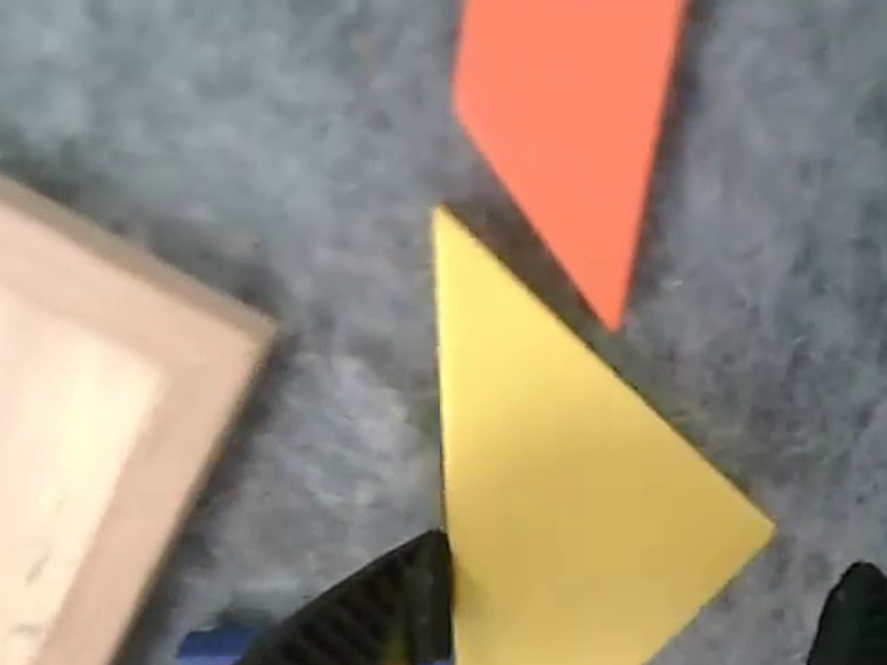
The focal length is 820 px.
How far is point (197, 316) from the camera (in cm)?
11.0
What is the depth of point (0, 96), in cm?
10.9
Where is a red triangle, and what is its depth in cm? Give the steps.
Pixel: (559, 85)
Opposite edges: (465, 128), (651, 165)
Span in pixels = sqrt((651 - 465)^2 + (165 - 128)^2) = 190 px
Actual span ≈ 2.5 cm
Depth = focal length * actual span / span in pixels = 820 * 2.5 / 190 = 10.8 cm
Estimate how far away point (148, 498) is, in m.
0.120
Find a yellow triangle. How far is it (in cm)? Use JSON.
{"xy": [595, 530], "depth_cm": 11.9}
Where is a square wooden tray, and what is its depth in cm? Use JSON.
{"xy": [87, 373], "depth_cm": 11.9}
